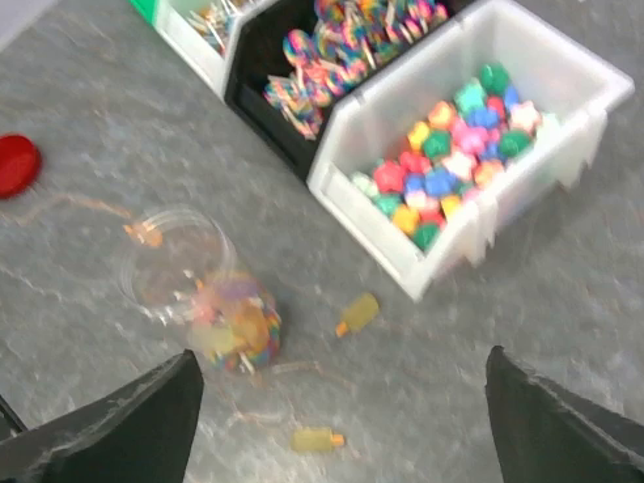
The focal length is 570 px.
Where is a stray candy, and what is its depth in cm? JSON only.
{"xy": [314, 439], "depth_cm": 36.7}
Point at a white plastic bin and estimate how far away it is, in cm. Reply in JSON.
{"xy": [564, 79], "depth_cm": 37.4}
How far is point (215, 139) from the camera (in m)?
0.484
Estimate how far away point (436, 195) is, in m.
0.390
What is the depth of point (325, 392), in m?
0.379
